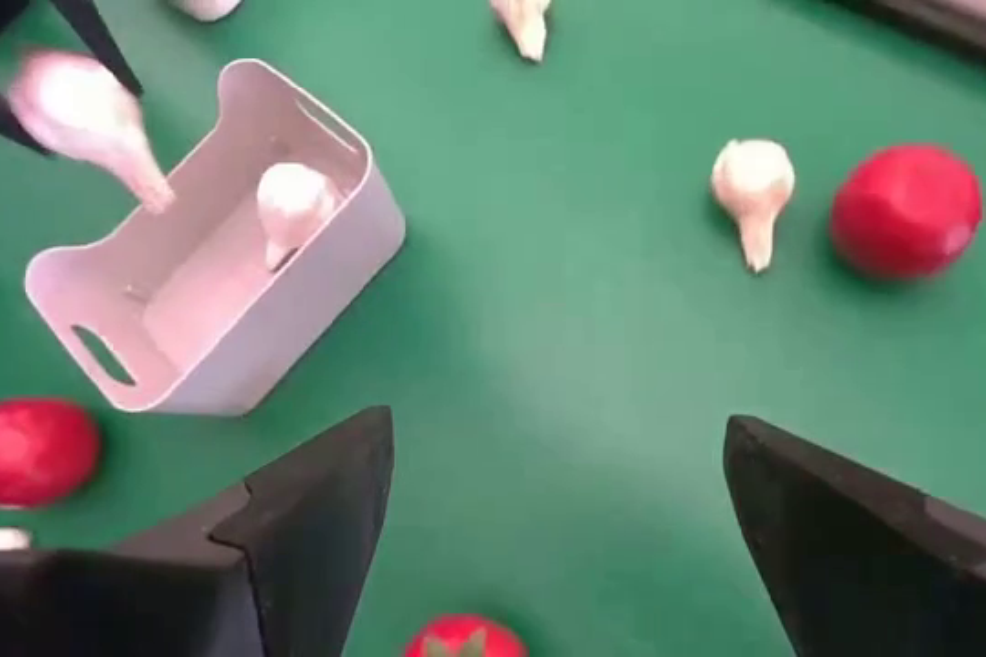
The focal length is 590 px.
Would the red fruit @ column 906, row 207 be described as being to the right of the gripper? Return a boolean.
True
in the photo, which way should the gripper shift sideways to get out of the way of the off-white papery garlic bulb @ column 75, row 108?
Right
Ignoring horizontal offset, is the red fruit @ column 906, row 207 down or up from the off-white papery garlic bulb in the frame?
Down
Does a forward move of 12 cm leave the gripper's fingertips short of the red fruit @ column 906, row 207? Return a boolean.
True
